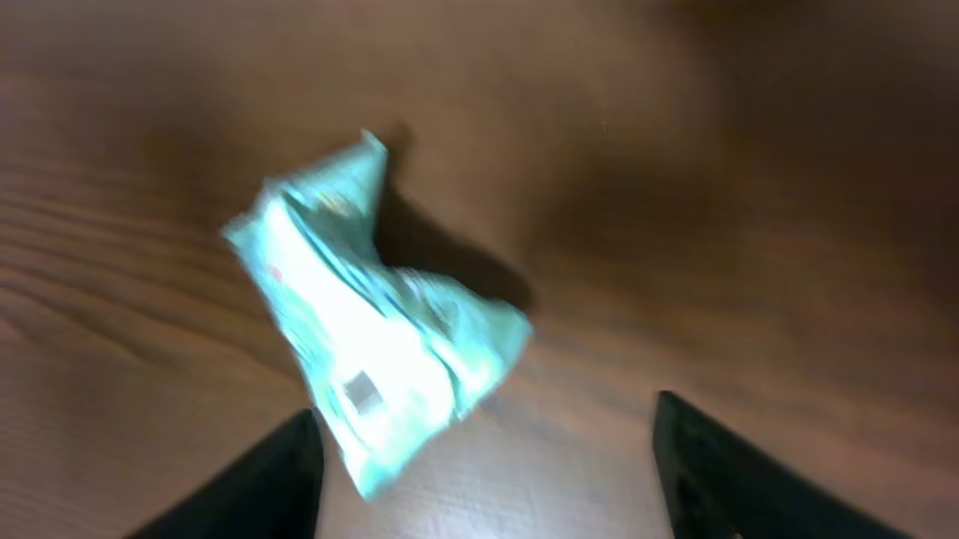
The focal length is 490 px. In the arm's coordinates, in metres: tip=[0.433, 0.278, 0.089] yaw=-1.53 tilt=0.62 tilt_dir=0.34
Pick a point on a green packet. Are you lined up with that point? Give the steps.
Green packet: at (408, 346)
Spot straight below the gripper: (528, 395)
Offset right in the image: about -0.033 m
Offset up in the image: about 0.019 m
Image right, in the arm's axes = (cos(yaw), sin(yaw)) = (cos(-1.53), sin(-1.53)) = (0.041, -0.999)
Image up, in the arm's axes = (-sin(yaw), cos(yaw)) = (0.999, 0.041)
Move = offset right * image right + offset up * image up = -0.033 * (0.041, -0.999) + 0.019 * (0.999, 0.041) = (0.018, 0.034) m
New position = tip + move = (0.433, 0.278) + (0.018, 0.034) = (0.451, 0.312) m
Distance to move = sqrt(0.018^2 + 0.034^2) = 0.038 m
Lined up (within 0.02 m)? 0.038 >= 0.02, so no
